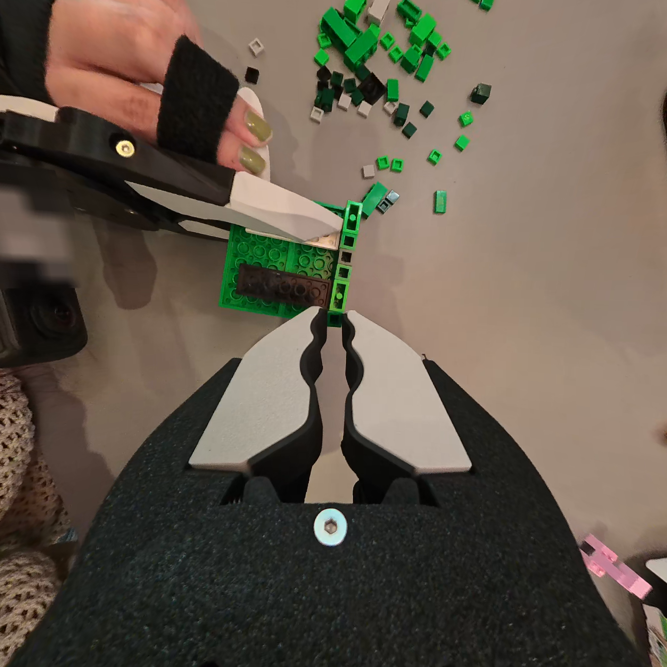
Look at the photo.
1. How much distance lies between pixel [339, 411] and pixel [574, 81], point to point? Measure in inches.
About 12.4 in
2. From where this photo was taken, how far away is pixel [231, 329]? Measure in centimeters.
About 21.6 cm
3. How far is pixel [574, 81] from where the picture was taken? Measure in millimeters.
About 216 mm
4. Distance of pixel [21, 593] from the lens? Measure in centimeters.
About 17.7 cm
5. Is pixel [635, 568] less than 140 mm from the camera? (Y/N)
N
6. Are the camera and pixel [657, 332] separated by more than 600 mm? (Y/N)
N
